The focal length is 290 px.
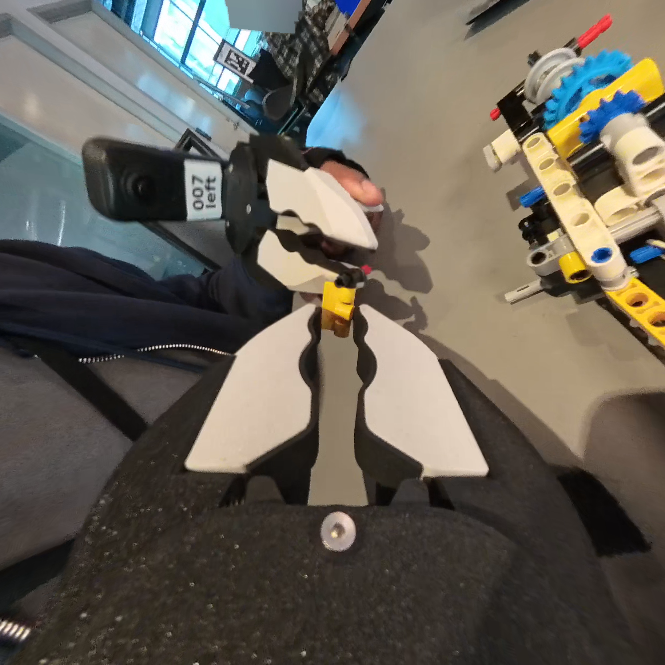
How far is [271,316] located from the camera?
1.198 feet

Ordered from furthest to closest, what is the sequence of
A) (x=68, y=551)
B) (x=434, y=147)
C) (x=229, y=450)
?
(x=434, y=147), (x=68, y=551), (x=229, y=450)

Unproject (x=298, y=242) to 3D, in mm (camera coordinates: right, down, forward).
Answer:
(-21, -58, 185)

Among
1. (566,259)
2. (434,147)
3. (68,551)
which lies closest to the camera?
(566,259)

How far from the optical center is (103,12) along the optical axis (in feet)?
9.337

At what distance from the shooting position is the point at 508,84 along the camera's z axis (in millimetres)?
193

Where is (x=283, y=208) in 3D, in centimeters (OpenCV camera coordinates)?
(-2.8, -7.3, 17.0)

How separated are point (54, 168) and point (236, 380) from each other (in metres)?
3.052

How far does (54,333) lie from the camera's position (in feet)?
0.716

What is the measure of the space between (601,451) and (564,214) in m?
0.080

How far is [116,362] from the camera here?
23.8 cm

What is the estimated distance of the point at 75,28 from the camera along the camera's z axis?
2589mm

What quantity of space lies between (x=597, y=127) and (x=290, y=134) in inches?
38.87

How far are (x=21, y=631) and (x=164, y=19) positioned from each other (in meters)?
5.487

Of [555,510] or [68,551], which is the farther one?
[68,551]

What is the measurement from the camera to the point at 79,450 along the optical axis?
192 millimetres

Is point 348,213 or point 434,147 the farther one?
point 434,147

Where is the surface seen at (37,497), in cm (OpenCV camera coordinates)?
(-16.7, 9.3, 17.1)

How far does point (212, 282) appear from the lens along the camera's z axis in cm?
40.6

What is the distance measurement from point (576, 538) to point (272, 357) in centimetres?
8.2

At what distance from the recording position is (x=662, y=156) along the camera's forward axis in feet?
0.229

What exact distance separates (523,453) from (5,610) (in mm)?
234

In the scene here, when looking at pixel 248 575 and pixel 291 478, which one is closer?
pixel 248 575
